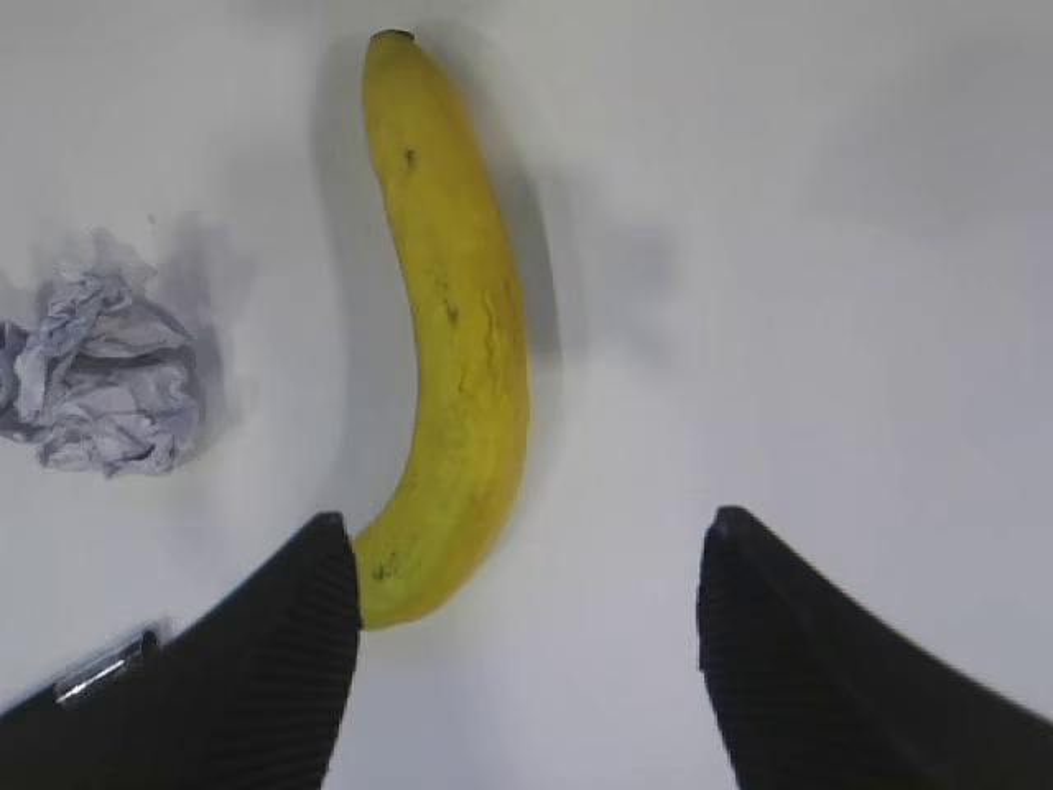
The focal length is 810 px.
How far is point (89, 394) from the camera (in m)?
0.246
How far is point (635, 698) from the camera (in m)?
0.270
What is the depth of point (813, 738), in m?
0.077
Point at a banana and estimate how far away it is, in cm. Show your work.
Position in the image: (445, 517)
Edges: (439, 606), (450, 79)
Apparent span = √((450 - 439)² + (606 - 79)²) = 527 px
Physical span ≈ 16.4 cm
Distance from the camera = focal length · physical span / apparent span = 810 · 16.4 / 527 = 25.2 cm
